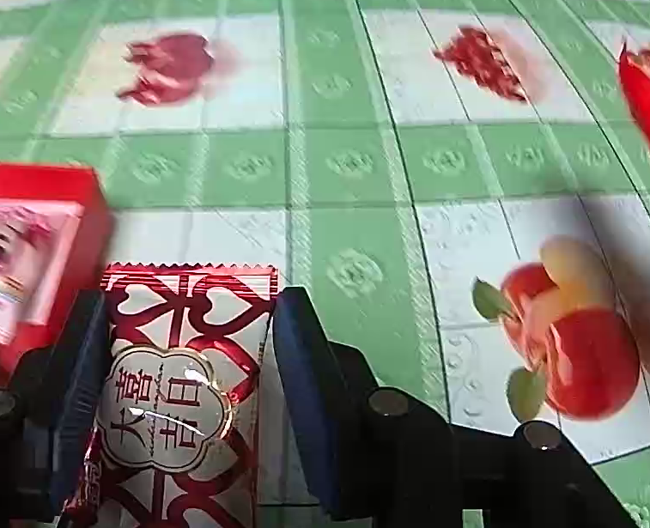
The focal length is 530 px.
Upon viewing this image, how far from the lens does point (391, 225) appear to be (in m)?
0.246

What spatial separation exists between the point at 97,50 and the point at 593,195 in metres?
0.338

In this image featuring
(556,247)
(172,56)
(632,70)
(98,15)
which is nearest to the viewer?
(632,70)

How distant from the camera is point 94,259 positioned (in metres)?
0.204

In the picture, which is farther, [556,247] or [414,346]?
[556,247]

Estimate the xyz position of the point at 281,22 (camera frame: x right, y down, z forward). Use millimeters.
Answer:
(-27, -173, 354)

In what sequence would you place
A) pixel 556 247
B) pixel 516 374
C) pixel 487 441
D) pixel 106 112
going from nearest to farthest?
pixel 487 441, pixel 516 374, pixel 556 247, pixel 106 112

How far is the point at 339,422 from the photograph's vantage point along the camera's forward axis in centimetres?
8.5

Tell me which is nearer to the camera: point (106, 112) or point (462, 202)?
point (462, 202)

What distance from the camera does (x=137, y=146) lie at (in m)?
0.269

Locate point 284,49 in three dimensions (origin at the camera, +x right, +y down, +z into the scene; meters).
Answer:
(-0.024, -0.142, 0.333)

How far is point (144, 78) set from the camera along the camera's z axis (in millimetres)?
308

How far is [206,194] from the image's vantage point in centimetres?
25.1

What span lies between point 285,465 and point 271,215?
4.58 inches

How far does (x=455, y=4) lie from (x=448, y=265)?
10.21 inches

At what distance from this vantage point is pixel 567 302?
8.82 inches

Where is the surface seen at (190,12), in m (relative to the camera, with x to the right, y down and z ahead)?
(-0.098, -0.191, 0.362)

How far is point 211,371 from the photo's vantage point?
116 millimetres

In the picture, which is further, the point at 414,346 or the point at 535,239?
the point at 535,239

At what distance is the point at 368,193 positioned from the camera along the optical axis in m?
0.257

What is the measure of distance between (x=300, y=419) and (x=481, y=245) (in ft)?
0.550

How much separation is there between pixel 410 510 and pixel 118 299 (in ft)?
0.273

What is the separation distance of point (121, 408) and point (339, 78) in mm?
258
